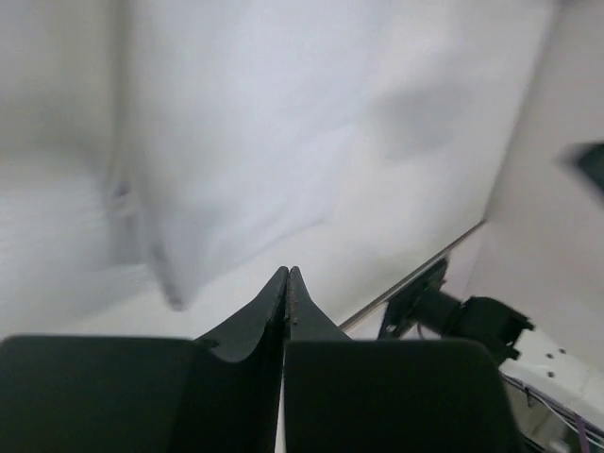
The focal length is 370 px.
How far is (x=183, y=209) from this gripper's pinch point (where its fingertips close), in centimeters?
9.5

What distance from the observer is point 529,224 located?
2.284 ft

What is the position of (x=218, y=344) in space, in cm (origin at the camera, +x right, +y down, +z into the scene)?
(-1.6, 2.3, 7.3)

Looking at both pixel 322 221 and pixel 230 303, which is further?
pixel 322 221

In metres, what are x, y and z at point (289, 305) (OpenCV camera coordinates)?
(-0.004, 0.021, 0.102)

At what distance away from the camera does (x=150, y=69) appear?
17.3 cm

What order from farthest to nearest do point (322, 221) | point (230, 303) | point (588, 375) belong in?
point (588, 375), point (322, 221), point (230, 303)

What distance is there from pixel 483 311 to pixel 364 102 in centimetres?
34.4

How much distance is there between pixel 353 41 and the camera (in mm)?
269

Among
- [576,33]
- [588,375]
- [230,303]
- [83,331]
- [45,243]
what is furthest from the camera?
[576,33]

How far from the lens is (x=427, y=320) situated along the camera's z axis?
1.775ft

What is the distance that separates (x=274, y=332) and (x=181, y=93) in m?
0.15

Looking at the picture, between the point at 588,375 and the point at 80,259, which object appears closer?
the point at 80,259

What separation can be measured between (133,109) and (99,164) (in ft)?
0.10

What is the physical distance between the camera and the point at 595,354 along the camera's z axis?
0.69 metres

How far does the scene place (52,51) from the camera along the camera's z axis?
14.4cm

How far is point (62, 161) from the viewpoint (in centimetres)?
16.0

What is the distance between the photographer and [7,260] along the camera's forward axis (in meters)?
0.16

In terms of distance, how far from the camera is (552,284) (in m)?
0.70

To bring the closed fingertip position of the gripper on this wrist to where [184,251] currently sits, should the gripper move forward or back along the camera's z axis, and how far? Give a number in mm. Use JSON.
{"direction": "forward", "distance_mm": 77}

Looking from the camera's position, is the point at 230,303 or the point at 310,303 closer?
the point at 310,303

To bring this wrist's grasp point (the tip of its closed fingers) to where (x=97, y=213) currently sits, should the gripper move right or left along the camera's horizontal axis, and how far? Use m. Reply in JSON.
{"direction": "left", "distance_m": 0.094}

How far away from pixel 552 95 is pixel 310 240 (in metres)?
0.56

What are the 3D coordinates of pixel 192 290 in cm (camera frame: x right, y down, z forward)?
(-7.1, 3.9, 24.3)

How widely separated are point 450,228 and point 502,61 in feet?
0.83

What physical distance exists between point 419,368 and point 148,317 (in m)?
0.22

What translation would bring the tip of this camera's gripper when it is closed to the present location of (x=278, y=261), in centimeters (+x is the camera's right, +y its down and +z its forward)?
(-1.3, 0.9, 15.0)
